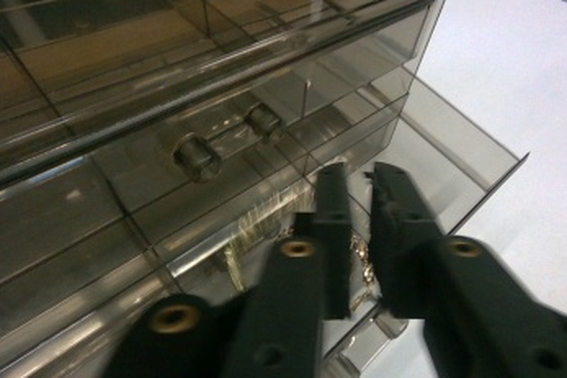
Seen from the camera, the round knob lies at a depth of 103 millimetres.
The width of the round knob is 14 millimetres.
